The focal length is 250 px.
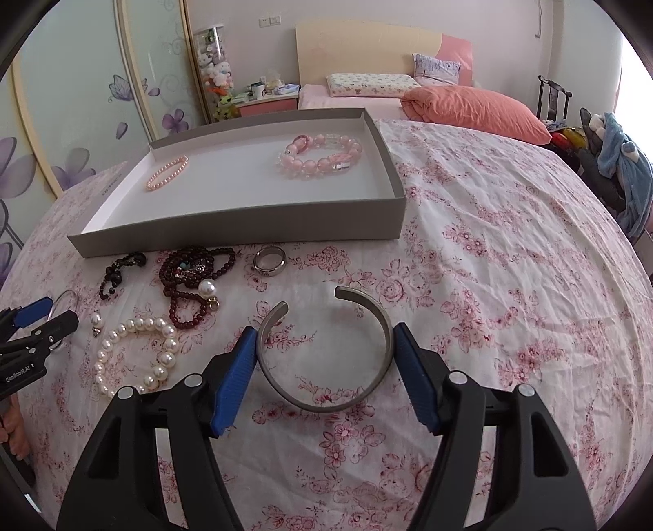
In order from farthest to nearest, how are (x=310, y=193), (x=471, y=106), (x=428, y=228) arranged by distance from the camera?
(x=471, y=106) → (x=310, y=193) → (x=428, y=228)

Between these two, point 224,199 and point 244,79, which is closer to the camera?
point 224,199

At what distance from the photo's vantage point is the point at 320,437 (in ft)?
0.314

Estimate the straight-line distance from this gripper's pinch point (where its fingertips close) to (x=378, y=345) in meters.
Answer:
0.027

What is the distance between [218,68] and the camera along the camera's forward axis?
1.361m

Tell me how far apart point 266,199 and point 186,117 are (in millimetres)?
1982

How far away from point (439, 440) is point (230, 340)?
0.121 m

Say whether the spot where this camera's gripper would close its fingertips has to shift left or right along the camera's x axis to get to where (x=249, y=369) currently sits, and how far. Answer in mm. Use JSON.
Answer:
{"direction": "left", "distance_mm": 35}

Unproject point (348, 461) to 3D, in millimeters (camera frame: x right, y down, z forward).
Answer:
(10, 87, 87)

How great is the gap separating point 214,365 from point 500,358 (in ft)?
0.469

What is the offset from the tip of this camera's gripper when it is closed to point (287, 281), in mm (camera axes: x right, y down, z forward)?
(-25, -27, 23)

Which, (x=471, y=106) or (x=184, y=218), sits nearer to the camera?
(x=184, y=218)

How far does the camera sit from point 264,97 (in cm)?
152.1

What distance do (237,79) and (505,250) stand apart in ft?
7.494

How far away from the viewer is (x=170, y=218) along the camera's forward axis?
0.147 meters

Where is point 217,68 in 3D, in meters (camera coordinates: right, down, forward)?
(-0.835, -1.509, 1.361)

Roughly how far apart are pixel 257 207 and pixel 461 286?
0.134 m

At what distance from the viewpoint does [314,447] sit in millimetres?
92

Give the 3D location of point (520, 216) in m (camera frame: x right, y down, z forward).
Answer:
(0.185, -0.046, 0.183)

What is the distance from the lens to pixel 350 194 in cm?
20.2

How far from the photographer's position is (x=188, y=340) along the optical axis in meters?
0.129

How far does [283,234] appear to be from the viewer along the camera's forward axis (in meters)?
0.163

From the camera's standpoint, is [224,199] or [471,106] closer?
[224,199]

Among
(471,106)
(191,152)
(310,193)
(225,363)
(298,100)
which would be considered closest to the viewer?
(225,363)

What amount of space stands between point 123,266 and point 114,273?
0.040ft

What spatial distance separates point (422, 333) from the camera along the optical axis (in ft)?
0.409

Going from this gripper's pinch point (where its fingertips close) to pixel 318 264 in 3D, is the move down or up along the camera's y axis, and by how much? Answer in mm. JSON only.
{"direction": "up", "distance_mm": 37}
